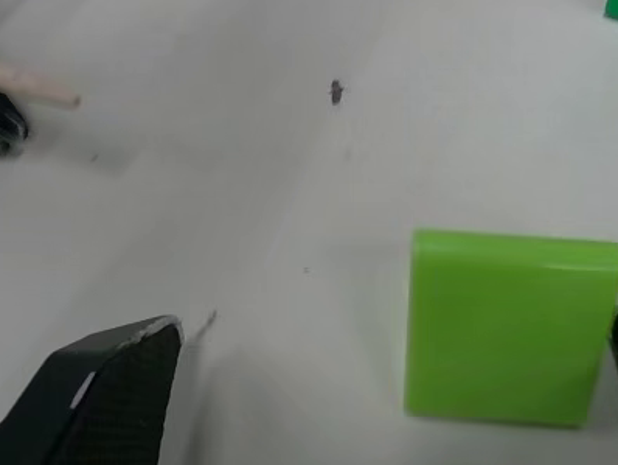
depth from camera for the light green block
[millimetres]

88

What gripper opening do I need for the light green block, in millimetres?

29

